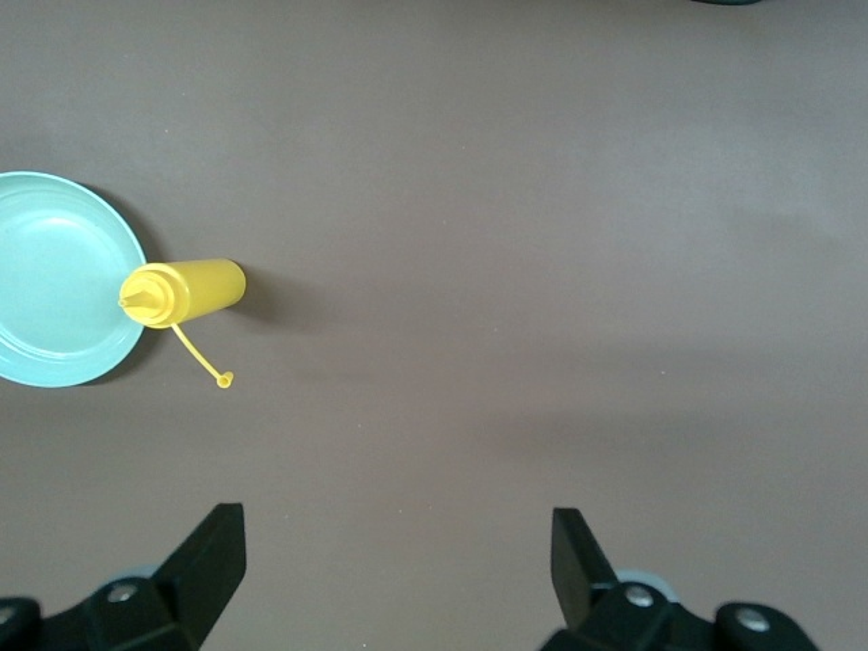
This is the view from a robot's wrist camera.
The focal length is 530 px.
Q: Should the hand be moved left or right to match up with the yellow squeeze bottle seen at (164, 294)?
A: Left.
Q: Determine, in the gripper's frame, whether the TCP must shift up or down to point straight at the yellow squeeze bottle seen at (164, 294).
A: Up.
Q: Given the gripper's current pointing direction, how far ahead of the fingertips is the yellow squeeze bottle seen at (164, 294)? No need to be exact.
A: 0.21 m.
